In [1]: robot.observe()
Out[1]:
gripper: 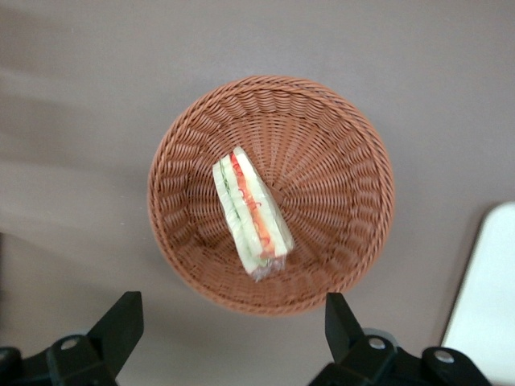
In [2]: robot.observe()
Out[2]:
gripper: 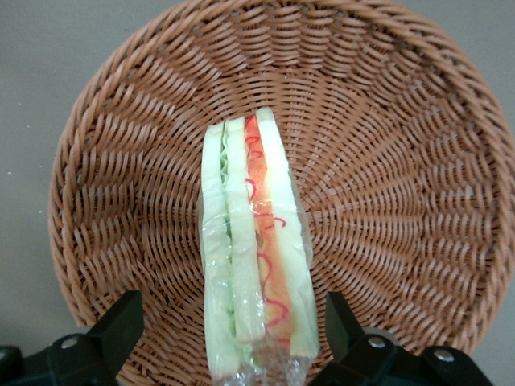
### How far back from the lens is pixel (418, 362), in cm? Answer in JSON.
{"estimate_cm": 10.0}

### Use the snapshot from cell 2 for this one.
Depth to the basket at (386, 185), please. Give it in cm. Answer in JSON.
{"estimate_cm": 23.2}

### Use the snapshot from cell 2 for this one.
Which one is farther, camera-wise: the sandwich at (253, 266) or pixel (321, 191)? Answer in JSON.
{"estimate": "pixel (321, 191)"}

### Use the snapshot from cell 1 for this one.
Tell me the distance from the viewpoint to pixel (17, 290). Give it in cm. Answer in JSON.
{"estimate_cm": 46.4}

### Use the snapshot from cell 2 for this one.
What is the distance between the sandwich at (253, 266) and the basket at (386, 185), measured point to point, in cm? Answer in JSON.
{"estimate_cm": 13.8}

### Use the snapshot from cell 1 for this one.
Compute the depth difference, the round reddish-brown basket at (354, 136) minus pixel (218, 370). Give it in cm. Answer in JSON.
{"estimate_cm": -12.2}

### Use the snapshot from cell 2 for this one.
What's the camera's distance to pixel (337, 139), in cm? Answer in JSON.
{"estimate_cm": 22.8}

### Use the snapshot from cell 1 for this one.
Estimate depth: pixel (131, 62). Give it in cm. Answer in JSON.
{"estimate_cm": 39.6}

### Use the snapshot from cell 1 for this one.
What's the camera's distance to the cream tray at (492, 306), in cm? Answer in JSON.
{"estimate_cm": 45.0}

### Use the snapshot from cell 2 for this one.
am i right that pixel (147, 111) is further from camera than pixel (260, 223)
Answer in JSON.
{"estimate": true}

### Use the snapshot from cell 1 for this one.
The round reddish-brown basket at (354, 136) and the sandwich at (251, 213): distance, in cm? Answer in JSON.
{"estimate_cm": 15.1}

